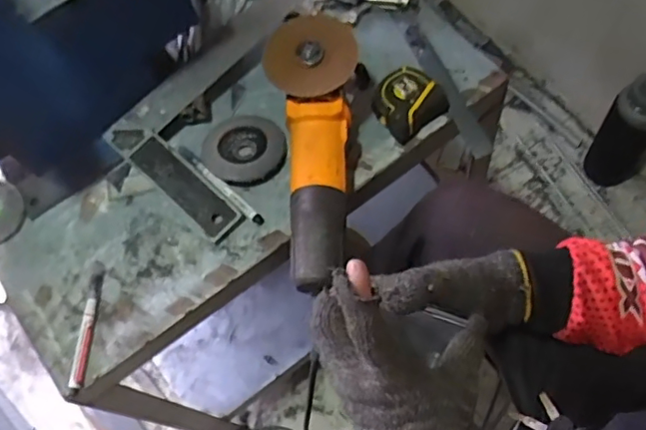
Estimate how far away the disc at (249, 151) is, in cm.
66.9
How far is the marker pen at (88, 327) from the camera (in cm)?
61.2
